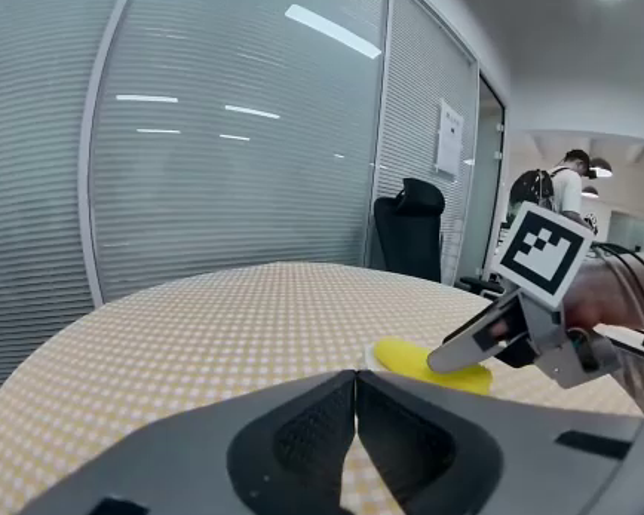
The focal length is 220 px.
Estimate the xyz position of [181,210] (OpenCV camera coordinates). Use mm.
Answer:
(-439, -148, 647)

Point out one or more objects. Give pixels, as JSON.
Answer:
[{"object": "slatted glass wall", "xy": [165, 150]}]

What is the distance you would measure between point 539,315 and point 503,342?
1.75 inches

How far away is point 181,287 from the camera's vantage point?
20.48 inches

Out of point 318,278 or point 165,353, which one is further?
point 318,278

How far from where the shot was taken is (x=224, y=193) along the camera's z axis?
0.704m

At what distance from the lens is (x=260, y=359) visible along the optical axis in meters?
0.299

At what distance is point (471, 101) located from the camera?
1.334 m

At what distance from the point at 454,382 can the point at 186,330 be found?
1.332 feet

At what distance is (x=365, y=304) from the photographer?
48.5cm

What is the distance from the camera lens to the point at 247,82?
2.081 feet

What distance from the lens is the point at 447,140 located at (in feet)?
4.099

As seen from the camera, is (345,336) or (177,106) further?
(177,106)

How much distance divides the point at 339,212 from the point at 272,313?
638 mm

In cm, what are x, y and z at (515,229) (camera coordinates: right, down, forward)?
(15.5, -2.4, 14.3)

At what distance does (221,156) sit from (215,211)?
0.583 feet

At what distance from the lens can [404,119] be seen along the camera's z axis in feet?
3.368

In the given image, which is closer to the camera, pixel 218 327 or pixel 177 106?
pixel 218 327
